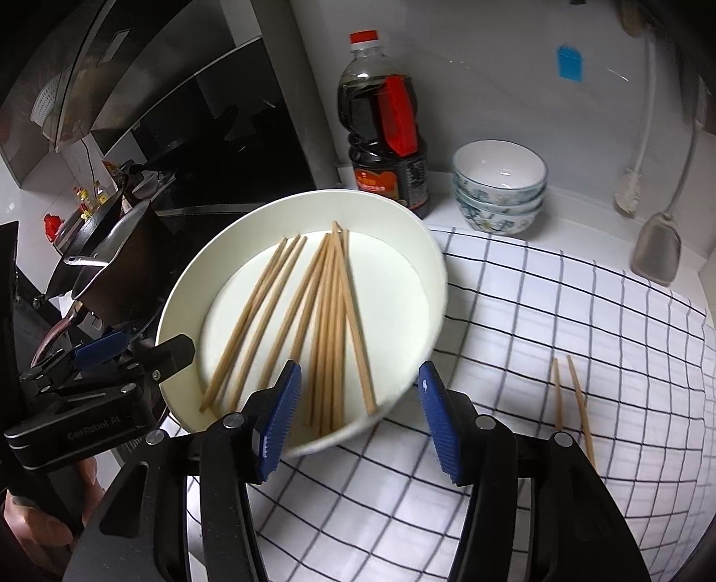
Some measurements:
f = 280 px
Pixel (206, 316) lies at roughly 0.308 m from the camera.
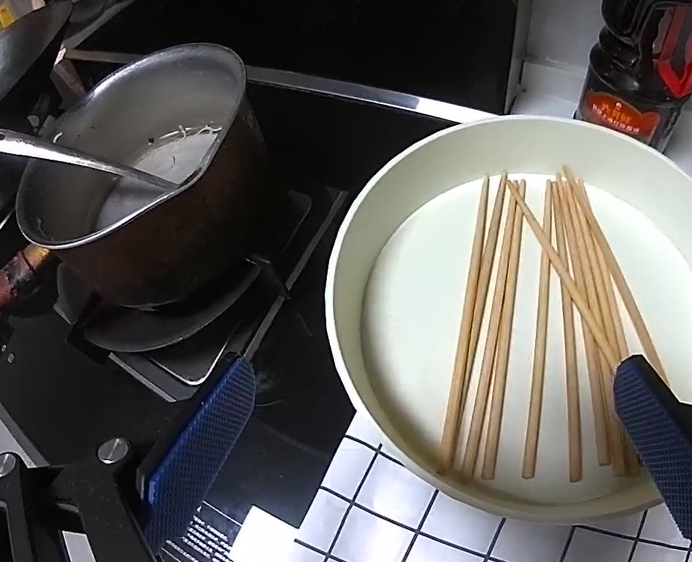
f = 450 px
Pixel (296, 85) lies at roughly 0.501 m from the camera.
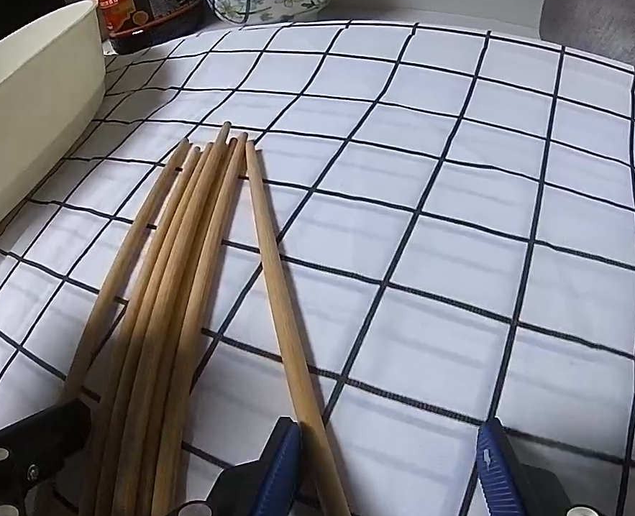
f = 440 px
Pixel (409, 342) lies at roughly 0.138 m from the camera.
